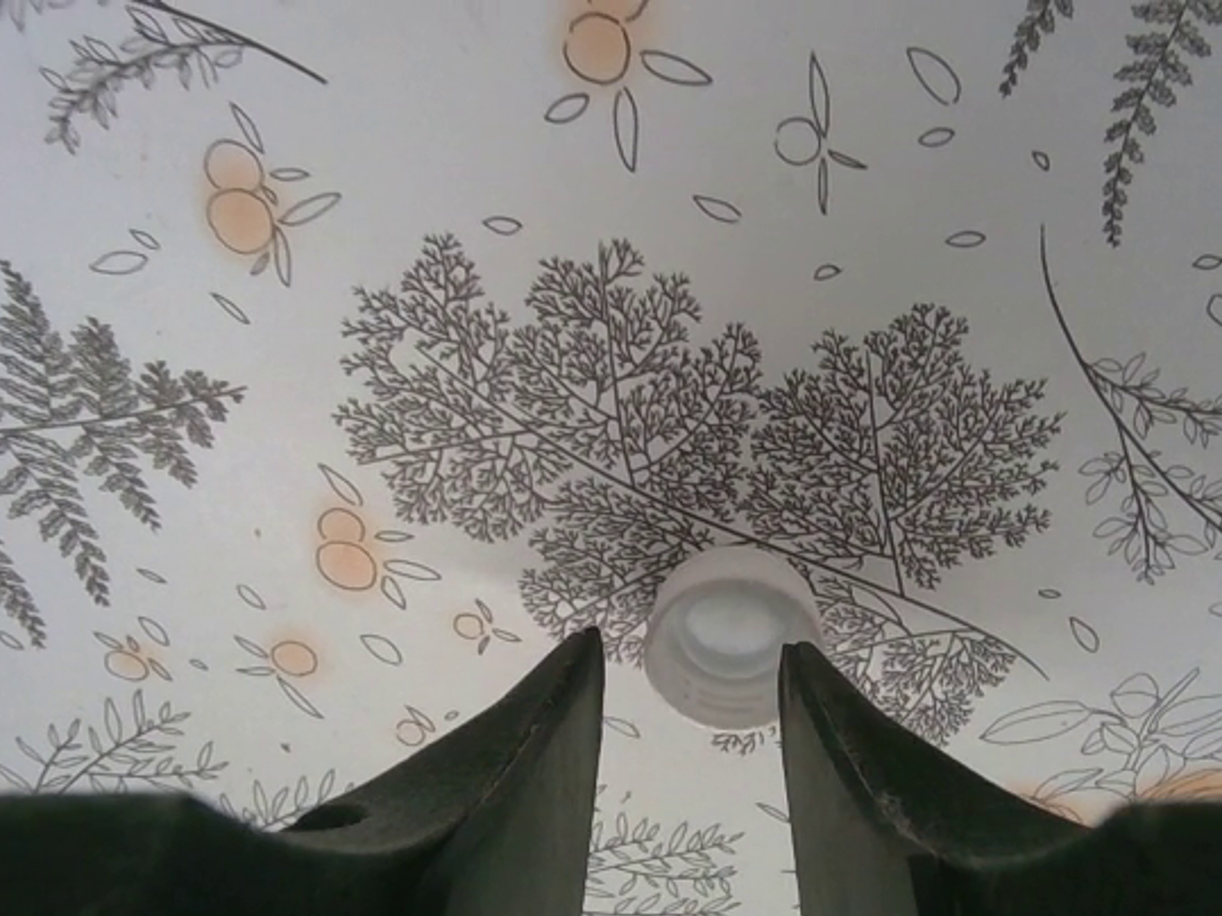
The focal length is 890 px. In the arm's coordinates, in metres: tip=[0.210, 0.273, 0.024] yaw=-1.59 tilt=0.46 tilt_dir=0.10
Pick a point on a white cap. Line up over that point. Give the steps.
White cap: pixel (733, 606)
Where the gripper would land: (694, 625)
Gap right in the image: about 0.007 m
Gap up in the image: about 0.004 m
Image right, in the arm's axes = (cos(yaw), sin(yaw)) = (cos(-1.59), sin(-1.59)) = (-0.019, -1.000)
Image up, in the arm's axes = (-sin(yaw), cos(yaw)) = (1.000, -0.019)
Move = gap right * image right + gap up * image up = 0.007 * (-0.019, -1.000) + 0.004 * (1.000, -0.019) = (0.004, -0.007) m
New position = tip + move = (0.210, 0.273) + (0.004, -0.007) = (0.214, 0.266) m
Length of the move = sqrt(0.004^2 + (-0.007)^2) = 0.008 m
Already lined up (within 0.02 m)? 0.008 < 0.02, so yes
